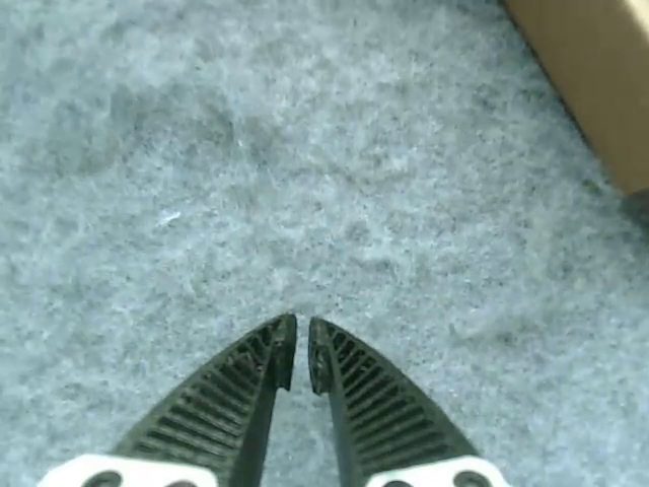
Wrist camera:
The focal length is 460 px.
[request] Who is nearer to the camera, the spot at pixel column 356, row 455 or the spot at pixel column 187, row 319?
[reply] The spot at pixel column 356, row 455.
[request] Guess how far the spot at pixel column 370, row 294 is from the lens.
[reply] Roughly 13.8 cm.
[request] Based on this photo, what's the distance between the spot at pixel column 187, row 319 and the spot at pixel column 356, row 455?
[reply] Roughly 7.7 cm.
[request] please estimate depth for the spot at pixel column 421, row 234
[reply] Roughly 14.0 cm.
